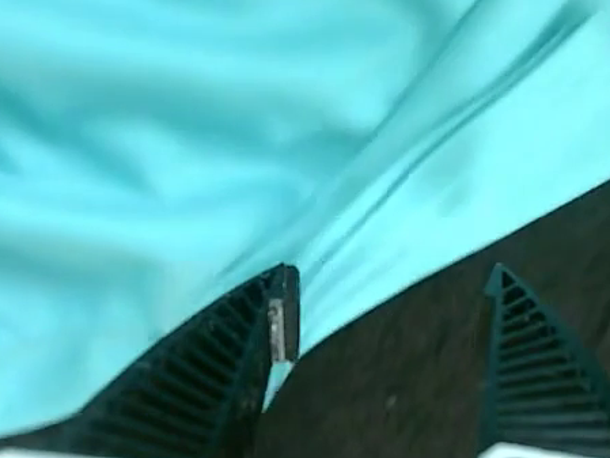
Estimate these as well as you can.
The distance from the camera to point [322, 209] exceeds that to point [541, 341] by 1.8 inches.
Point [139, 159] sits 5.8 inches from the camera.
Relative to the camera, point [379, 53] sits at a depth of 5.5 inches.
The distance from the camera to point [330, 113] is 5.7 inches.
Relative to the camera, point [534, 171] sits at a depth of 5.7 inches.
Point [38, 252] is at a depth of 6.1 inches.
